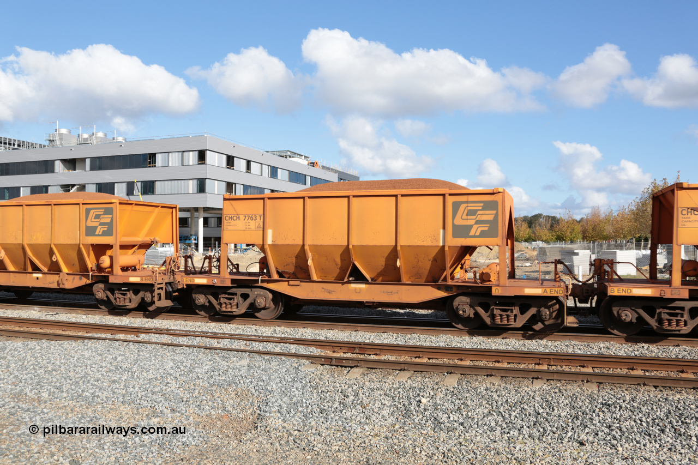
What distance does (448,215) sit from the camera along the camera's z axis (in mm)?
10047

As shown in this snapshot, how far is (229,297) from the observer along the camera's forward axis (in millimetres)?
11672

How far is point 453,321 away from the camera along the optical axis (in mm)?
10344

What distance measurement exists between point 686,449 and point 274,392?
5.26 meters

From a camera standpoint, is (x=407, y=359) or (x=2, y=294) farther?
(x=2, y=294)

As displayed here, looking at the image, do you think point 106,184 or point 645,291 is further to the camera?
point 106,184

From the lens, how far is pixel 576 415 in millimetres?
5832

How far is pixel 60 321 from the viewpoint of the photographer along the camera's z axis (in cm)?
1122

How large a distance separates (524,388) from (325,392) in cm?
311

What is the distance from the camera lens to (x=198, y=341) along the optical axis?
982cm

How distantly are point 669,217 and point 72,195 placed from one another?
16657 millimetres

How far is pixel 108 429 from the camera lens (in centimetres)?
561

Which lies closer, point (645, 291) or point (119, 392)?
point (119, 392)

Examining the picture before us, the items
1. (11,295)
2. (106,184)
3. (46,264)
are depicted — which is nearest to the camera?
(46,264)

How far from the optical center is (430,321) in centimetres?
1161

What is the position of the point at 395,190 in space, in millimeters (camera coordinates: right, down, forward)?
(1098, -1000, 10484)

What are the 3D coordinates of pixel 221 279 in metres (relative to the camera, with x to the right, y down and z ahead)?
(-3.35, 1.25, 11.59)

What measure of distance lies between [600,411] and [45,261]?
15.3 metres

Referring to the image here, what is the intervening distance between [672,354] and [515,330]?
2.97m

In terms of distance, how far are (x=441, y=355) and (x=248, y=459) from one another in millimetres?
4481

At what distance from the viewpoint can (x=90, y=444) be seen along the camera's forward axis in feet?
17.1

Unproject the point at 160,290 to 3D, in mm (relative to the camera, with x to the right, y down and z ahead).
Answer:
(-5370, 1663, 12547)

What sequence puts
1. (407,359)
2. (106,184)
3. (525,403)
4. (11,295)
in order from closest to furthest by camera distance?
(525,403) < (407,359) < (11,295) < (106,184)
